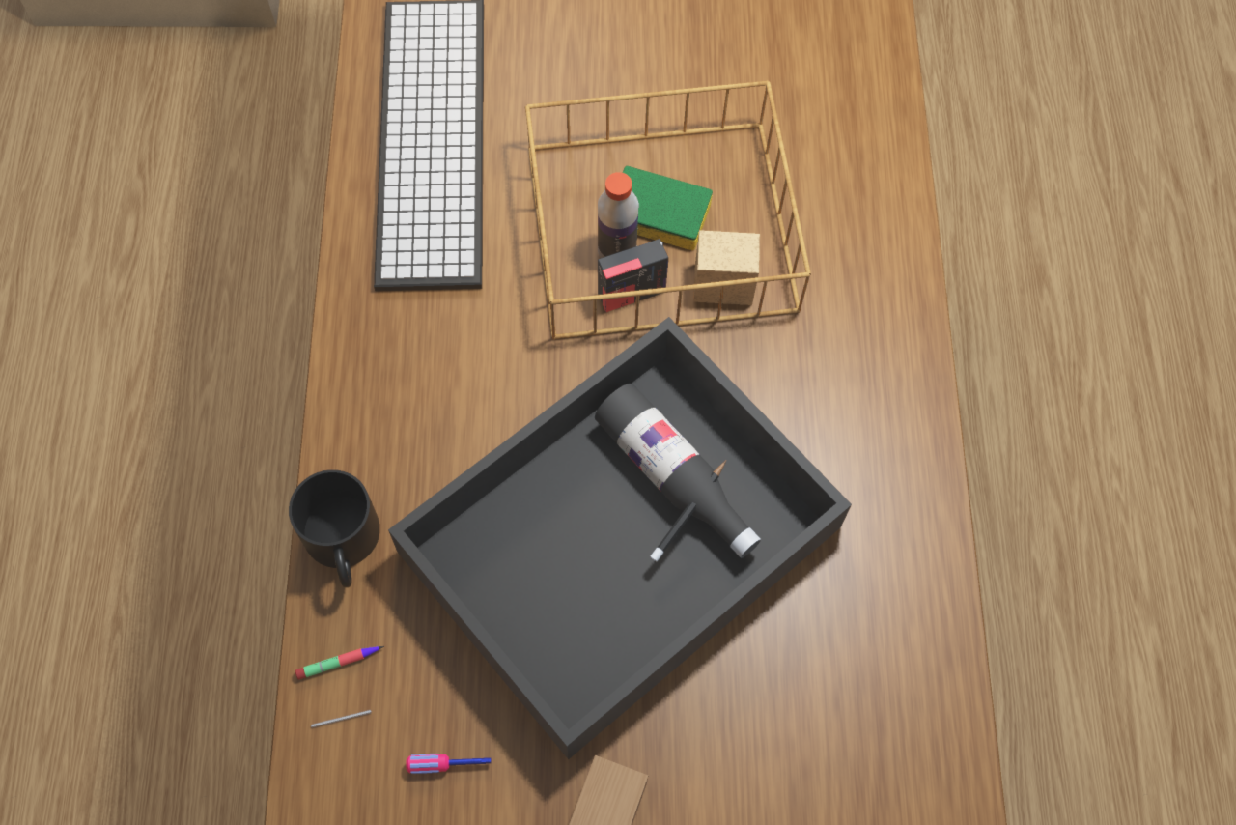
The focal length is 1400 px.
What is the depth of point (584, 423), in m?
1.626
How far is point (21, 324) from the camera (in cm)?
256.4
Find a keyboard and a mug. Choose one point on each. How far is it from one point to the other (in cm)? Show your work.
Keyboard: pixel (431, 148), depth ≈ 176.7 cm
Mug: pixel (334, 519), depth ≈ 157.4 cm
Gap across the image ≈ 46.1 cm
Depth gap = 176.7 - 157.4 = 19.3 cm
Straight-line distance = sqrt(gap across the image^2 + depth gap^2) = sqrt(46.1^2 + 19.3^2) = 50.0 cm
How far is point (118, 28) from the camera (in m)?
2.842
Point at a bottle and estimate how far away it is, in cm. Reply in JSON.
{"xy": [617, 215], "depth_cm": 161.7}
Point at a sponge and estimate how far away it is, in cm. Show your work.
Pixel: (669, 208)
Edges: (652, 238), (669, 177)
Apparent size = sqrt((669 - 652)^2 + (238 - 177)^2) = 63 px
Real size ≈ 8.1 cm
Depth = focal length * real size / apparent size = 1400 * 8.1 / 63 = 180.0 cm
